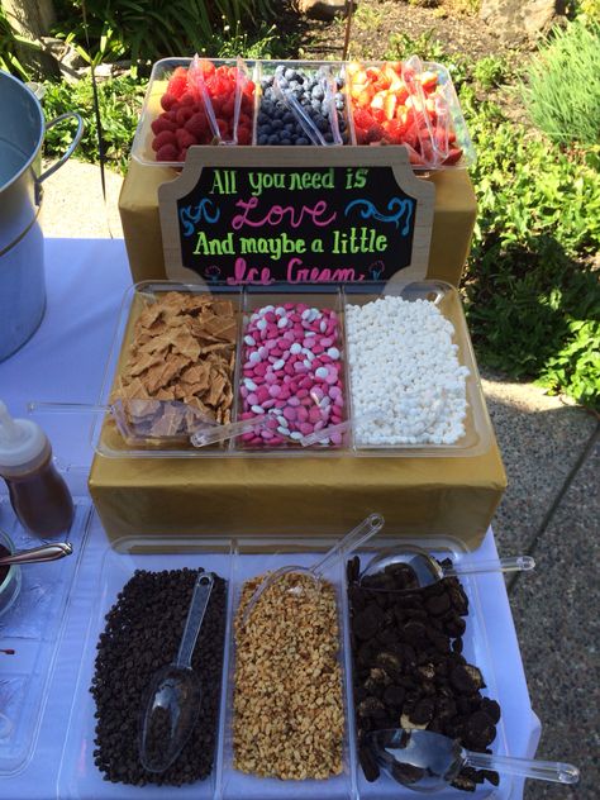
bigger one among the clear plastic tray at (317, 296) and the silver scoop at (448, 758)	the clear plastic tray
the silver scoop at (448, 758) depth value	86.5 centimeters
the wooden sign frame real-world length	27.4 centimeters
